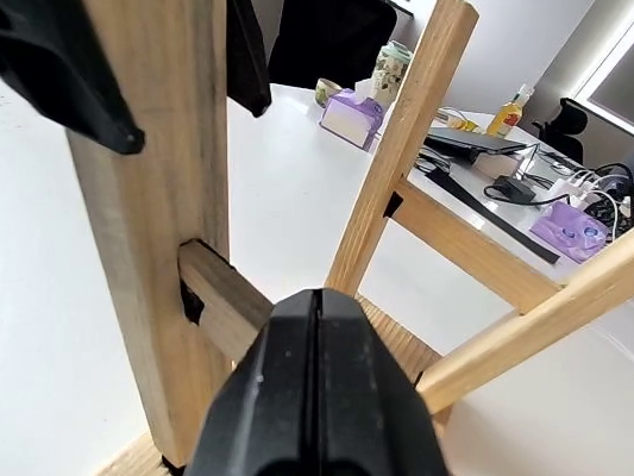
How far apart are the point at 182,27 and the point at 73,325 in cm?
21.5

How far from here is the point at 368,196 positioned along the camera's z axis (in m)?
0.24

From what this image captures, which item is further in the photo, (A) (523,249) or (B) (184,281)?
(A) (523,249)

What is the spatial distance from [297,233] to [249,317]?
310mm

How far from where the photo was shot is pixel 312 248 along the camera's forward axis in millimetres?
389

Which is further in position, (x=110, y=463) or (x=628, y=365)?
(x=628, y=365)

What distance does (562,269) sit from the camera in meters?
0.62

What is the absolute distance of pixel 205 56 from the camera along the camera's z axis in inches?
3.41

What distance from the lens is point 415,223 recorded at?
0.774 ft

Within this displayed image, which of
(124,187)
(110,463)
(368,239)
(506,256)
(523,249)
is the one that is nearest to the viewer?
(124,187)

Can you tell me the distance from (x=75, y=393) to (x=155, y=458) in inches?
2.38

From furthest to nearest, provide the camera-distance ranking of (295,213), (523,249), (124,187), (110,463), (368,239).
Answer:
(523,249)
(295,213)
(368,239)
(110,463)
(124,187)

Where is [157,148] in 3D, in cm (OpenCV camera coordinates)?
(-3.7, -2.1, 8.9)

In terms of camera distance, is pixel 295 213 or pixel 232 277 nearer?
pixel 232 277

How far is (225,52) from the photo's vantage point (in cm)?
9.1

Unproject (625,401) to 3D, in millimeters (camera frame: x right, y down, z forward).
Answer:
(346, 182, 375)

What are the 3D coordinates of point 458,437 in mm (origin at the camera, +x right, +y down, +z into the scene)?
(108, 151, 257)

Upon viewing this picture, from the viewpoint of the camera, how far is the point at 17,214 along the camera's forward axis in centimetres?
27.7

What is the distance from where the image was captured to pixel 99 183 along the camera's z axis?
0.09 meters

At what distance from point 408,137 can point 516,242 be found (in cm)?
53.2

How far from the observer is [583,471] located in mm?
272

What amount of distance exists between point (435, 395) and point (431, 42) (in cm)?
22.1

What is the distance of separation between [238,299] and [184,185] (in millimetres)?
33
